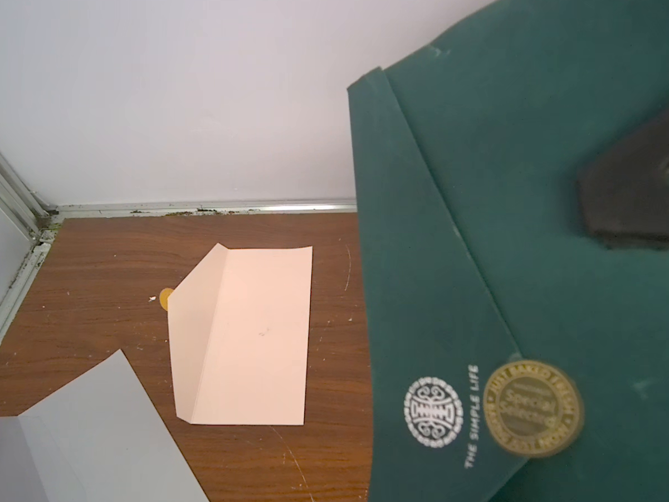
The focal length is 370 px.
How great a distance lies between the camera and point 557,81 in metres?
0.111

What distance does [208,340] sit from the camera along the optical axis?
1.289 feet

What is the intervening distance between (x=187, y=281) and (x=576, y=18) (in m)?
0.422

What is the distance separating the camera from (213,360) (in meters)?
0.378

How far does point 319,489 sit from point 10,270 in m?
0.491

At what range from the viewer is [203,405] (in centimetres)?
34.7

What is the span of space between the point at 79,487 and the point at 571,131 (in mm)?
415

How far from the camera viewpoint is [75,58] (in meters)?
0.426

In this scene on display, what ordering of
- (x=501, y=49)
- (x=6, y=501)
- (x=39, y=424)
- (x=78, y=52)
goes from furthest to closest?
(x=78, y=52)
(x=39, y=424)
(x=6, y=501)
(x=501, y=49)

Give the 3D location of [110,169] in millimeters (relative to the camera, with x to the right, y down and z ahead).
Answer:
(-300, -97, 517)

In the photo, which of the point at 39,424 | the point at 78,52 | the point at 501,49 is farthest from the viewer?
the point at 78,52

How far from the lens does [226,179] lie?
1.717 feet

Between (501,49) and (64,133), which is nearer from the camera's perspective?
(501,49)

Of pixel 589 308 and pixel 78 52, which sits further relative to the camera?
pixel 78 52

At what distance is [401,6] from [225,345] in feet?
1.159

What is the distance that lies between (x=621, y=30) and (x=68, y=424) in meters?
0.454

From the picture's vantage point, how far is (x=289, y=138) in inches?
18.97

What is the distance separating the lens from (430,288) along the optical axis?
0.109 meters

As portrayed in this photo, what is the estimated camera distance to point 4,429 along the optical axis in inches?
13.25

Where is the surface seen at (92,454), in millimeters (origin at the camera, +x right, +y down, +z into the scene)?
(-224, 176, 319)

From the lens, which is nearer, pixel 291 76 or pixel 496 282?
pixel 496 282

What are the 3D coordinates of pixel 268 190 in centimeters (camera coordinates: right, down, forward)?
(-9.1, -7.2, 53.2)

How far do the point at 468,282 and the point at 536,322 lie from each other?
0.064 ft
